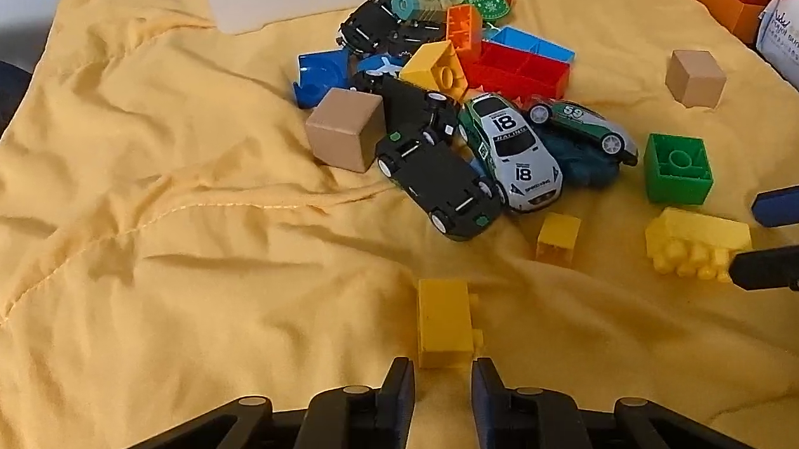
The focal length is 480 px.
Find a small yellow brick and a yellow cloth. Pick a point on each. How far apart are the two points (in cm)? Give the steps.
Small yellow brick: at (556, 239), depth ≈ 19.4 cm
Yellow cloth: at (158, 253), depth ≈ 19.4 cm
Difference in the image plane ≈ 18.1 cm
Depth difference = 19.4 - 19.4 = 0.0 cm
Straight-line distance = sqrt(difference in the image plane^2 + depth difference^2) = sqrt(18.1^2 + 0.0^2) = 18.1 cm
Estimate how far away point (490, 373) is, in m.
0.120
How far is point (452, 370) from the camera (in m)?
0.171
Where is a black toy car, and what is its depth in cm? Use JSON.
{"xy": [461, 202], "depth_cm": 20.1}
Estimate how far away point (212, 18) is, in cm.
31.3
